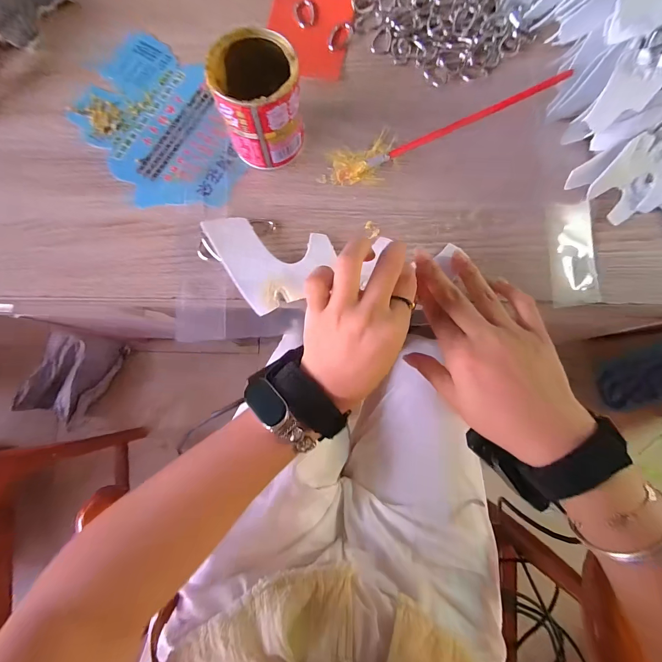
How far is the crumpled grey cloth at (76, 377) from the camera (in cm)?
93.1
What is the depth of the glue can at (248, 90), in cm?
26.2
